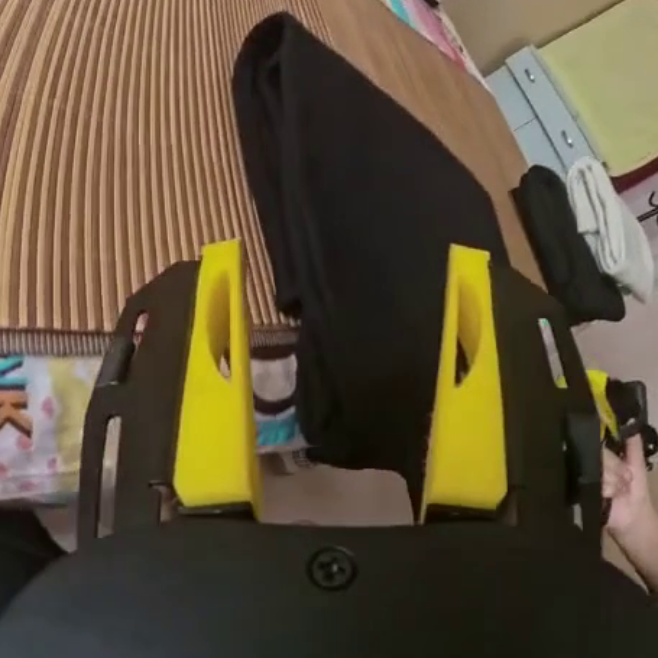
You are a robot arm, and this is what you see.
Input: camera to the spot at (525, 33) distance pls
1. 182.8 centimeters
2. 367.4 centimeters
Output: 1
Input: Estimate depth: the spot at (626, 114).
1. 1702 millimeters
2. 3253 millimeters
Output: 1
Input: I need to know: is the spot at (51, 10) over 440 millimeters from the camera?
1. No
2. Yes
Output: 1
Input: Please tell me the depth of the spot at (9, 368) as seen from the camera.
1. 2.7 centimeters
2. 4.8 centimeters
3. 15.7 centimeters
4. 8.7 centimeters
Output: 3
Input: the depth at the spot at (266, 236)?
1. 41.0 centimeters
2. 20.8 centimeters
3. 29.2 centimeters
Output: 3
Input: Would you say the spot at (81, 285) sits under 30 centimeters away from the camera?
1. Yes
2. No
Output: 1
